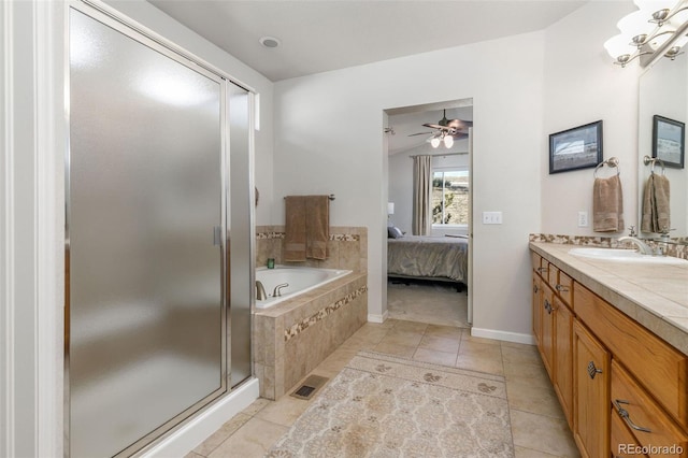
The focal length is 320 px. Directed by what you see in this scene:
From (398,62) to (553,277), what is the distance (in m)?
2.43

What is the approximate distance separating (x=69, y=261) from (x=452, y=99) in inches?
118

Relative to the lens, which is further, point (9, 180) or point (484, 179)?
point (484, 179)

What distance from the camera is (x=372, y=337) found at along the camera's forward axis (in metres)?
2.90

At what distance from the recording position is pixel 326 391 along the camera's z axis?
6.48ft

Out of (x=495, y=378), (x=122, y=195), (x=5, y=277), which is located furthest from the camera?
(x=495, y=378)

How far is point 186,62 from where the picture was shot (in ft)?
4.90

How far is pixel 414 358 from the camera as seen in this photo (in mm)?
2451

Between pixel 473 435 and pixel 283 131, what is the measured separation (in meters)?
3.28

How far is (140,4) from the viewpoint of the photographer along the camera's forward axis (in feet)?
7.46

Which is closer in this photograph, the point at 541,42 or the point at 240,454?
the point at 240,454

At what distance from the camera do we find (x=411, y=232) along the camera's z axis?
7.57 metres

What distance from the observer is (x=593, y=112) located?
2.42 m

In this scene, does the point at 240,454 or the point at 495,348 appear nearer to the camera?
the point at 240,454

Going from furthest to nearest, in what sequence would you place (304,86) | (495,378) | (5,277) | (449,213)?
(449,213) > (304,86) > (495,378) > (5,277)

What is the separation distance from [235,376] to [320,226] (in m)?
1.88

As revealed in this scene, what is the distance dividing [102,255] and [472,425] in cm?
187

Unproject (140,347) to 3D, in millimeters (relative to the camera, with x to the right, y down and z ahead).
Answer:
(-824, 481, 1300)

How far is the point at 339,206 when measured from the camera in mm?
3441

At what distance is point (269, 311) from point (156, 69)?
138 centimetres

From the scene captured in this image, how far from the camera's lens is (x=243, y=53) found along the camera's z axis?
121 inches

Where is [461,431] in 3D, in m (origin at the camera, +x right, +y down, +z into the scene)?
(0.59, 1.02, 1.62)

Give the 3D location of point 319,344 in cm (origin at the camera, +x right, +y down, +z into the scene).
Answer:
(-18, 85, 237)
